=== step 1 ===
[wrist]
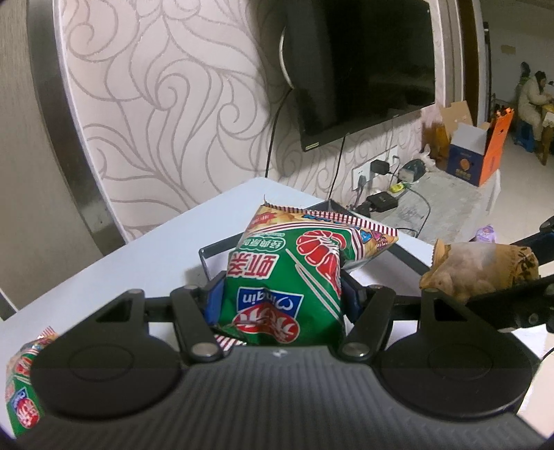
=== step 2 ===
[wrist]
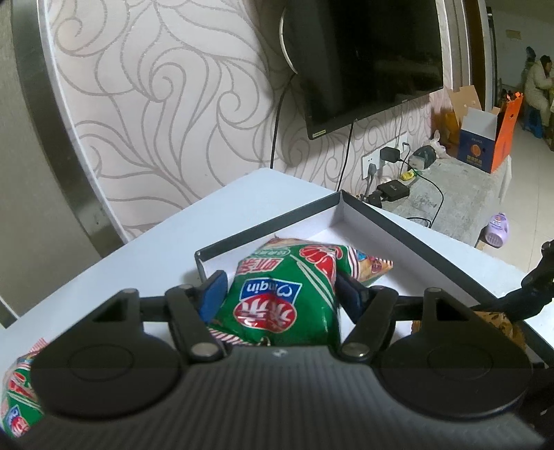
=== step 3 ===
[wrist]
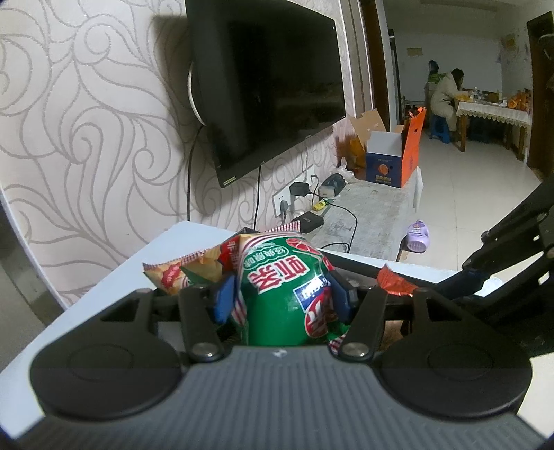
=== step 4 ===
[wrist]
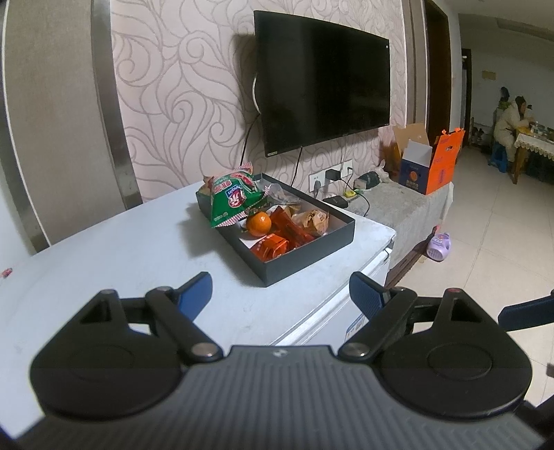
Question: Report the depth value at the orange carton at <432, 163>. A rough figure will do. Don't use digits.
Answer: one hundred nineteen centimetres

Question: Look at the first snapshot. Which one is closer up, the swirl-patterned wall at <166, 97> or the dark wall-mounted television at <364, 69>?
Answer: the swirl-patterned wall

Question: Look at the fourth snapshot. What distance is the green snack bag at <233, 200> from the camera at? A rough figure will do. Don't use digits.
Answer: thirty-seven centimetres

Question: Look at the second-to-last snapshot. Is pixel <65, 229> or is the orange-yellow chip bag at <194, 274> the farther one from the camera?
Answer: pixel <65, 229>

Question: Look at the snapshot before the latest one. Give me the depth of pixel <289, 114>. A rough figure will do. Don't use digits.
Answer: seventy-eight centimetres

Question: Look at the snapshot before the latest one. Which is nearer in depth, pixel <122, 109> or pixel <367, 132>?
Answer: pixel <122, 109>

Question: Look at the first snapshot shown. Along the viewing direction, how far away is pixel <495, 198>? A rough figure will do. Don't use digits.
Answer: one hundred ten centimetres

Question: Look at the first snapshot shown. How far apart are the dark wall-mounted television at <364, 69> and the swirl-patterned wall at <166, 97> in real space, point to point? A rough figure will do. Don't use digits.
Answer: fifty-three centimetres

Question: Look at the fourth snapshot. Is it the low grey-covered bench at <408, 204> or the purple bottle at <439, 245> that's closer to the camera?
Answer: the low grey-covered bench

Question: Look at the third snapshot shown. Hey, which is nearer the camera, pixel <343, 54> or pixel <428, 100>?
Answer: pixel <343, 54>

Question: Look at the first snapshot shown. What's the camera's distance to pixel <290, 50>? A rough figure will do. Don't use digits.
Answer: forty-seven centimetres

